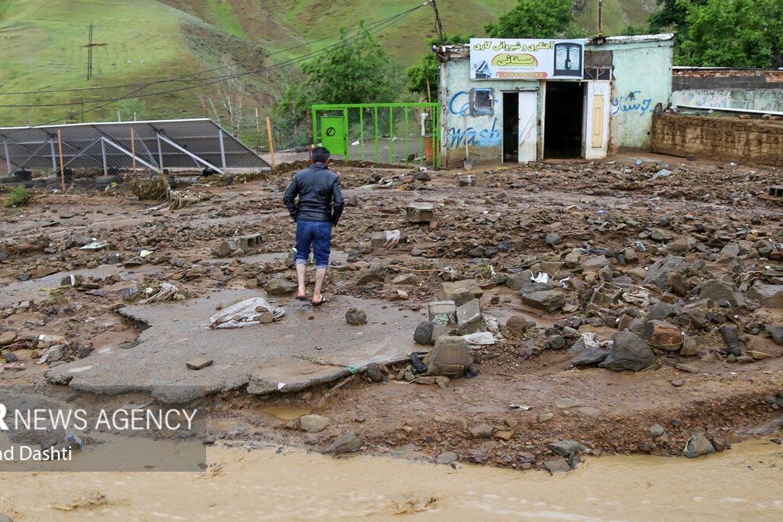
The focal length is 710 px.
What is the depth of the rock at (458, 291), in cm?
680.1
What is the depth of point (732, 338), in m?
5.39
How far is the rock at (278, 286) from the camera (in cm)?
764.1
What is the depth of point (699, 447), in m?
4.35
